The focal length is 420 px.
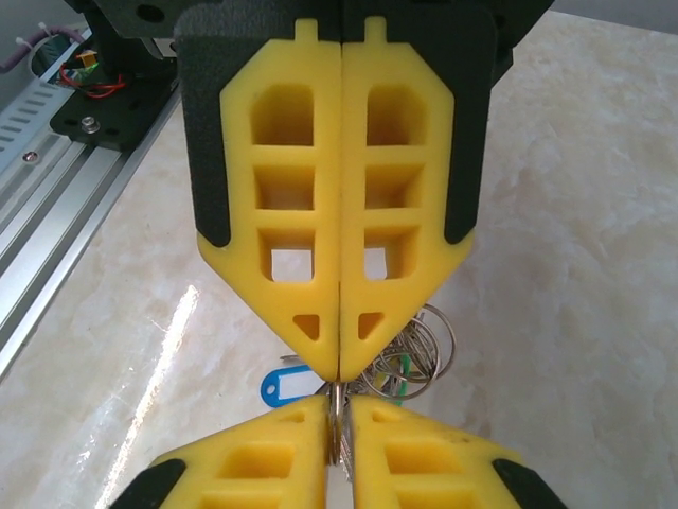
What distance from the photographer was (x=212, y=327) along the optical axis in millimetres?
264

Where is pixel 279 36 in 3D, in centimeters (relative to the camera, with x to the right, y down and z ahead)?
(-1.0, -3.7, 6.8)

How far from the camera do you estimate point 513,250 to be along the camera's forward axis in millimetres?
312

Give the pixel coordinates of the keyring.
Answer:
(418, 350)

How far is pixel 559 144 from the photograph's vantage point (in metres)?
0.38

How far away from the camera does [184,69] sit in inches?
2.70

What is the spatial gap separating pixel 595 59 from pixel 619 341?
0.34 m

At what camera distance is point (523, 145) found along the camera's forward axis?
1.218ft

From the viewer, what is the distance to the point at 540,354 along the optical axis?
0.891ft

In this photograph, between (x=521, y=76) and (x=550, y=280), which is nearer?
(x=550, y=280)

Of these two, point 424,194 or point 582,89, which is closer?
point 424,194

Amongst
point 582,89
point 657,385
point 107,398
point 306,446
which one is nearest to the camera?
point 306,446

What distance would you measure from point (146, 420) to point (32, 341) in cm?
8.9

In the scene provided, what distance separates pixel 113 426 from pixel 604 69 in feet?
1.80

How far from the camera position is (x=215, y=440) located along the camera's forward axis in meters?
0.07

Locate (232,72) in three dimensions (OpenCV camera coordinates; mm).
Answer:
(-18, -31, 69)

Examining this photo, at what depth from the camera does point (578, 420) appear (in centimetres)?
25.2

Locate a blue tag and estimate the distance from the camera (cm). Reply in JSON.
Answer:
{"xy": [286, 384], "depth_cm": 24.9}

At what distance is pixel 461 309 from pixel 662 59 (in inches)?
16.45
